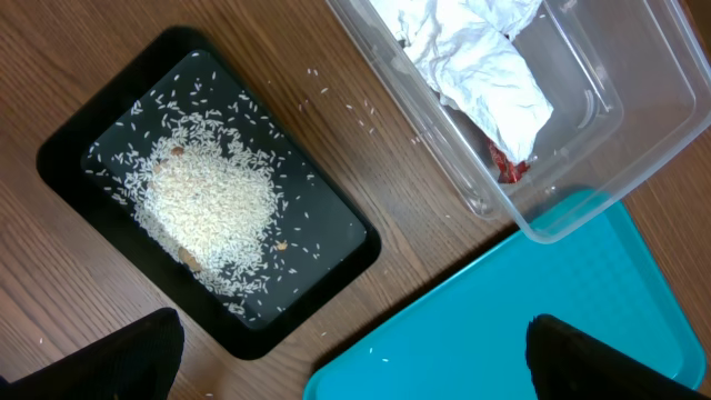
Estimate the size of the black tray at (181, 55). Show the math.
Actual size ≈ 28.4 cm
Edges: (105, 87), (309, 315)
Size in pixels = sqrt((309 - 105)^2 + (315 - 87)^2) = 306 px
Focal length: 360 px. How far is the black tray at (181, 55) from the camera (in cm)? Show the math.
Distance = focal length * actual size / size in pixels = 360 * 28.4 / 306 = 33.4 cm
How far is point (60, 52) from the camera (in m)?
0.325
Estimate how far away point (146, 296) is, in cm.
37.0
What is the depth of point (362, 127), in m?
0.360
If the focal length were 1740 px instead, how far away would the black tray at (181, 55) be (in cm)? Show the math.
Distance = focal length * actual size / size in pixels = 1740 * 28.4 / 306 = 161.5 cm
